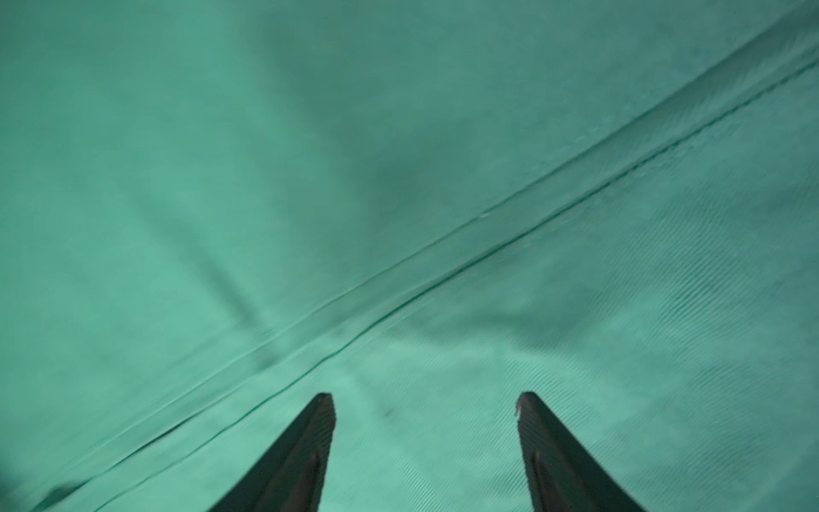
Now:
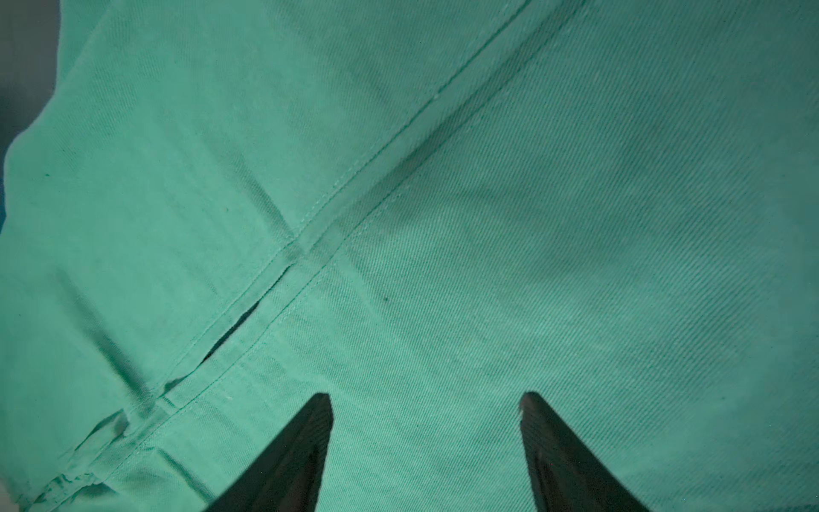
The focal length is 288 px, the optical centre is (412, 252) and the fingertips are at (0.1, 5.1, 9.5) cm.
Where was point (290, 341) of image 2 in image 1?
[254, 450]
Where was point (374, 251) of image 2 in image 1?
[380, 363]
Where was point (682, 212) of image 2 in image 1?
[715, 357]
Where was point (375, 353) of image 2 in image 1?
[367, 463]
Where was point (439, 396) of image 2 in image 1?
[439, 507]
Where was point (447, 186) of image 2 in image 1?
[480, 304]
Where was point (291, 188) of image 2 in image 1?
[272, 282]
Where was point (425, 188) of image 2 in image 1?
[453, 304]
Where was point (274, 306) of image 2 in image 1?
[233, 410]
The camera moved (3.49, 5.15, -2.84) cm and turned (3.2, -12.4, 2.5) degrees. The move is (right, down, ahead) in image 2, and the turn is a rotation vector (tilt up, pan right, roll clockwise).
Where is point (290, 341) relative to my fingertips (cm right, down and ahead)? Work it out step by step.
Same point in image 1: (254, 450)
Lens distortion: small
Without the rotation = (254, 450) rotated by (-3.2, 12.4, -2.5) degrees = (331, 461)
Disparity in y = 461 - 341 = 120 px
Pixels from centre = 461 - 252 = 209 px
Depth = (focal length × move down - pixels from centre × move ahead) / disparity = (288 × 5.15 - 209 × (-2.84)) / 120 = (1483.2 - (-593.56)) / 120 = 2076.76 / 120 = 17.3 cm
Right of the camera ≈ -7.3 cm
Down from the camera ≈ 5.0 cm
From the fingertips = (right, down, depth) - fingertips = (-7.3, 5.0, 17.3) - (0.1, 5.1, 9.5) = (-7.4, -0.1, 7.8) cm
Would the fingertips close on that exact spot? no
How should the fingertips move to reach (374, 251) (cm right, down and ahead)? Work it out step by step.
Same point in image 1: (380, 363)
Lens distortion: small
Without the rotation = (380, 363) rotated by (-3.2, 12.4, -2.5) degrees = (448, 382)
Disparity in y = 382 - 251 = 131 px
Pixels from centre = 382 - 252 = 130 px
Depth = (focal length × move down - pixels from centre × move ahead) / disparity = (288 × 5.15 - 130 × (-2.84)) / 131 = (1483.2 - (-369.2)) / 131 = 1852.4 / 131 = 14.1 cm
Right of the camera = (x - centre x) × depth / focal length = (374 - 412) × 14.1 / 288 = -1.9 cm
Down from the camera = (y - centre y) × depth / focal length = (251 - 252) × 14.1 / 288 = 0.0 cm
From the fingertips = (right, down, depth) - fingertips = (-1.9, 0.0, 14.1) - (0.1, 5.1, 9.5) = (-2.0, -5.1, 4.6) cm
Would the fingertips close on that exact spot? no
